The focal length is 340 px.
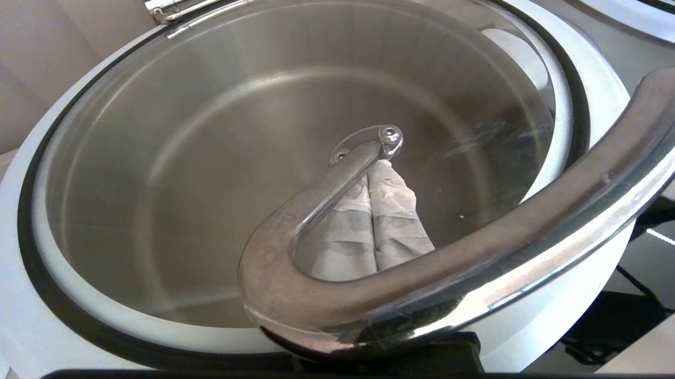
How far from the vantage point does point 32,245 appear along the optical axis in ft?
0.545

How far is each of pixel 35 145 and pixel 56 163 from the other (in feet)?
0.053

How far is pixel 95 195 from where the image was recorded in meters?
0.229

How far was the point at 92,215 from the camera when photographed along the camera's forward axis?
0.221 metres

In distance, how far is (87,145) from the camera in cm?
22.9

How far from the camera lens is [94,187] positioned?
230mm

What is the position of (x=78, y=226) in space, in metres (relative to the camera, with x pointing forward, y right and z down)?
(0.207, -0.159, 0.019)

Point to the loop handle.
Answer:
(337,253)

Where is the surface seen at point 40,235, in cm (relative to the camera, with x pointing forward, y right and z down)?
(17.2, -15.2, 2.1)

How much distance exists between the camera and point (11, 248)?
160 millimetres

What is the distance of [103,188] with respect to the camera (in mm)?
235

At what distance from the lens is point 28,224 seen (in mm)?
175
